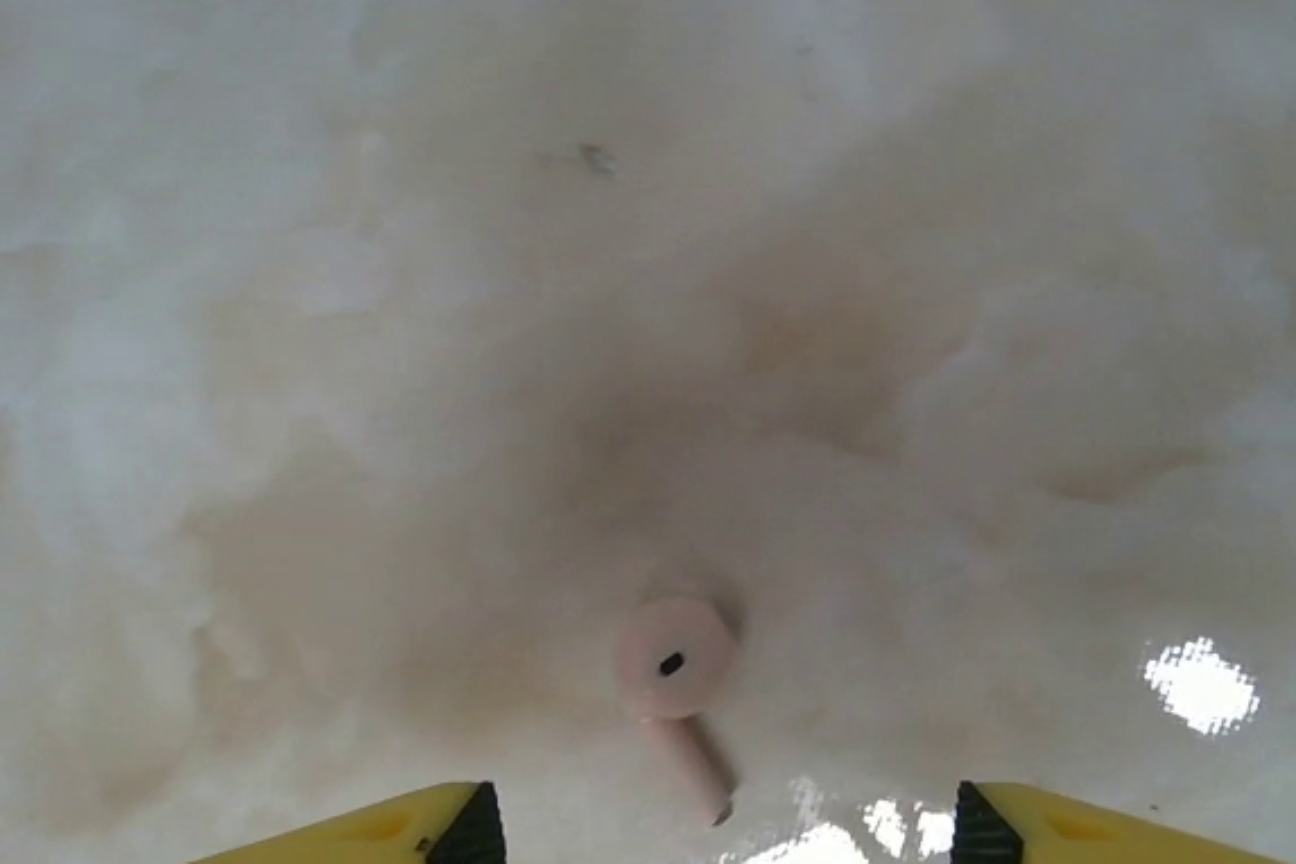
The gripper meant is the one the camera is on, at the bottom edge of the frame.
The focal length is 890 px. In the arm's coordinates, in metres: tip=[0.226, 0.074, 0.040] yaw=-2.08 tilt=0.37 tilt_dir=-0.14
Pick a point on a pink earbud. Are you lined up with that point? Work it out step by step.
Pink earbud: at (677, 668)
Spot straight below the gripper: (760, 715)
Error right in the picture ≈ -0.011 m
Error up in the picture ≈ 0.006 m
Picture right, in the arm's axes = (cos(yaw), sin(yaw)) = (cos(-2.08), sin(-2.08)) = (-0.487, -0.873)
Picture up, in the arm's axes = (-sin(yaw), cos(yaw)) = (0.873, -0.487)
Move = error right × picture right + error up × picture up = -0.011 × (-0.487, -0.873) + 0.006 × (0.873, -0.487) = (0.011, 0.007) m
Target = tip + move = (0.226, 0.074) + (0.011, 0.007) = (0.237, 0.081) m
Length of the move = √(0.011² + 0.007²) = 0.013 m
Lined up (within 0.02 m)? 0.013 < 0.02, so yes
